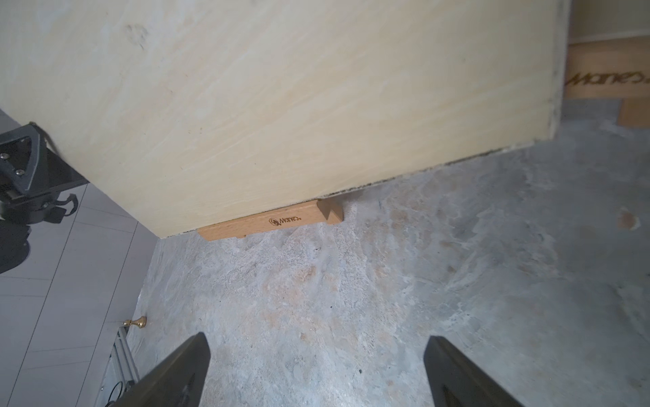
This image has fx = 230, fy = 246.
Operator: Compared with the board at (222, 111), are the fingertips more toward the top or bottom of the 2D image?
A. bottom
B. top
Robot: A.
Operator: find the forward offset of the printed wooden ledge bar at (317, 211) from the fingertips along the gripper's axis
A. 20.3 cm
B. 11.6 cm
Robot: B.
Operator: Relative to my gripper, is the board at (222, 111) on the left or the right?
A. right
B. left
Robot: B.
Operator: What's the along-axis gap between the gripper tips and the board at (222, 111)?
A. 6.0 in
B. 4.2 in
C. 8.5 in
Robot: B.
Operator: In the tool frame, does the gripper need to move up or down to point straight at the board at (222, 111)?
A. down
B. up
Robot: B.
